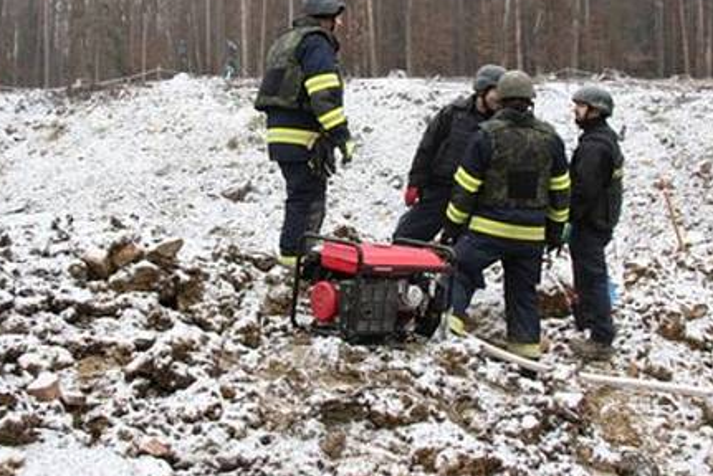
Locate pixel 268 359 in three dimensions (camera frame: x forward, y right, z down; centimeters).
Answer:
(483, -48, 66)

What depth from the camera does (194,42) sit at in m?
34.5

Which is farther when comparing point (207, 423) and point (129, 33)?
point (129, 33)

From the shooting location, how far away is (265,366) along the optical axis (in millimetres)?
4754

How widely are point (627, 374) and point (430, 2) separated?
28.0 meters

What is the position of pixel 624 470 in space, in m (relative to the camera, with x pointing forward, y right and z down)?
(4.54, 1.37, 1.18)

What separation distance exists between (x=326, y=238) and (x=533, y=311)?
4.84ft

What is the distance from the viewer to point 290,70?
556 cm

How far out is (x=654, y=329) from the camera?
654cm

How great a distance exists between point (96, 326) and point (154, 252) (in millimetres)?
852

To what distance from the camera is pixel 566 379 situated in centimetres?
517

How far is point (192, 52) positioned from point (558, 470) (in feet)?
113

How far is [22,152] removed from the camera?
57.9 ft

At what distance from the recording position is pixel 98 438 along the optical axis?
3.82 m

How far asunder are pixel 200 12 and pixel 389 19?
31.3 ft

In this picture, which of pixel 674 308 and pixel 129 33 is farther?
pixel 129 33

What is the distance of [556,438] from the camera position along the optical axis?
4639 millimetres

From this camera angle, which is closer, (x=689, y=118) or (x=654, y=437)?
(x=654, y=437)

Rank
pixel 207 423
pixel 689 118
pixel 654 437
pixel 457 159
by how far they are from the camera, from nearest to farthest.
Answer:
pixel 207 423
pixel 654 437
pixel 457 159
pixel 689 118

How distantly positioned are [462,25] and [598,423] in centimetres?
3227

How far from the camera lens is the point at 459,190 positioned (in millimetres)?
5649

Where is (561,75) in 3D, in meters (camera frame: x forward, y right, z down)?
(24.93, 5.94, -4.73)

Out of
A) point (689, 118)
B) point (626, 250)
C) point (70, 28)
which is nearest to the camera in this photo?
point (626, 250)
